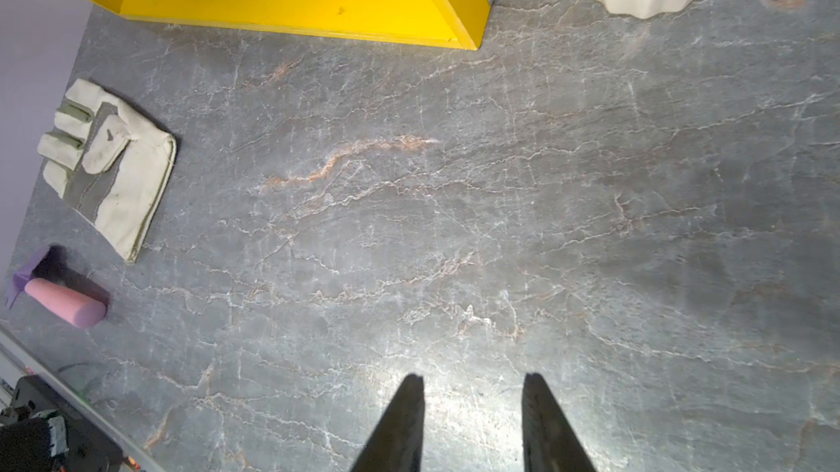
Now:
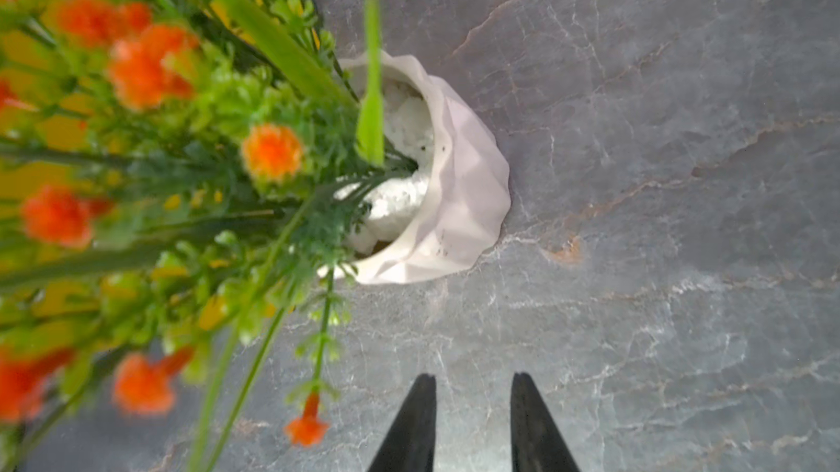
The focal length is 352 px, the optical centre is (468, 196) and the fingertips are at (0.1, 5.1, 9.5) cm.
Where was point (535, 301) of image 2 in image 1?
[744, 41]
